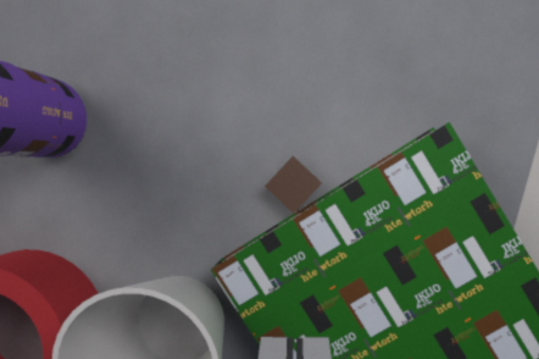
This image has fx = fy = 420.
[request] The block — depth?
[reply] 26.9 centimeters
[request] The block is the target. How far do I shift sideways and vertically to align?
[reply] 0.1 centimeters left; 1.3 centimeters up
